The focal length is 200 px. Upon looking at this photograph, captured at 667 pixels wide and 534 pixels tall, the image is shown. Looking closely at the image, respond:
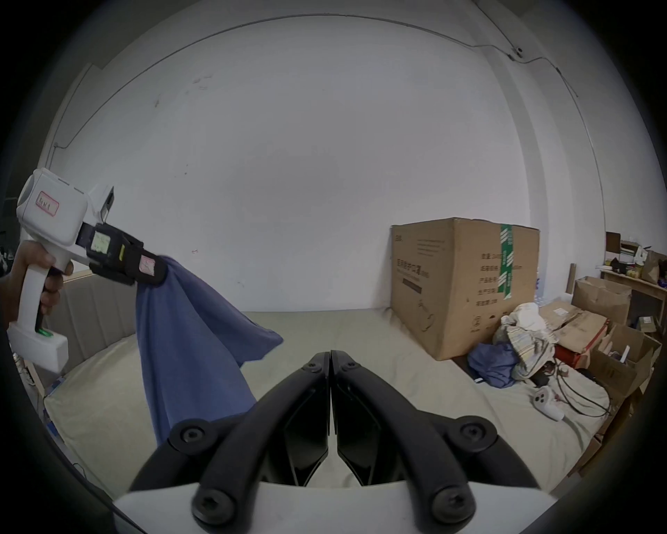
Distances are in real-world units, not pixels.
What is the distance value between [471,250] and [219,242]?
4.274ft

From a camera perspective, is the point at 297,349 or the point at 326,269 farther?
the point at 326,269

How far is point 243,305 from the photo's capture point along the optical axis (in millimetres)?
1169

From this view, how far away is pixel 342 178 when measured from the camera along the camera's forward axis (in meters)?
1.086

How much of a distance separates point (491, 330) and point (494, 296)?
14.8 centimetres

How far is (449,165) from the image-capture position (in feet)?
3.555

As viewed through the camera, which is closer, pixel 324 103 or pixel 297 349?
pixel 297 349

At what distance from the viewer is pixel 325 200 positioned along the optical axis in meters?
1.104

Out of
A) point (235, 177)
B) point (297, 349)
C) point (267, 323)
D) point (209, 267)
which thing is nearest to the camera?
point (297, 349)

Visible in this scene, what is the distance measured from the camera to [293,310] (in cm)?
119.9

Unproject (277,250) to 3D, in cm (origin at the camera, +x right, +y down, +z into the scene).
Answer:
(-33.1, -10.3, 113.4)

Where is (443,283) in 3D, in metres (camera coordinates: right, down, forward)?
(0.375, 0.053, 0.606)

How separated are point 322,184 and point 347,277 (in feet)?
1.880

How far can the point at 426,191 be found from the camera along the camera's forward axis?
43.80 inches

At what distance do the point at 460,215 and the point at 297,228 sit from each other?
42.82 inches

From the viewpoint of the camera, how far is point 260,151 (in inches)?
40.66

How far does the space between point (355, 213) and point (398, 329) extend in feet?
2.236

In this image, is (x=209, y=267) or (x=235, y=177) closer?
(x=235, y=177)

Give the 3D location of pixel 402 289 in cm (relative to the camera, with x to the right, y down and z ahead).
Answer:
(36.3, 11.5, 99.5)

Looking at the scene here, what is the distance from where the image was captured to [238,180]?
1.055 m

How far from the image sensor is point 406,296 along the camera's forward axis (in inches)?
37.22

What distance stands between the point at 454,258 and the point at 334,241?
28.26 inches

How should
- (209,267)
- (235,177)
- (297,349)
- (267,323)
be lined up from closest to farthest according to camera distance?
1. (297,349)
2. (267,323)
3. (235,177)
4. (209,267)
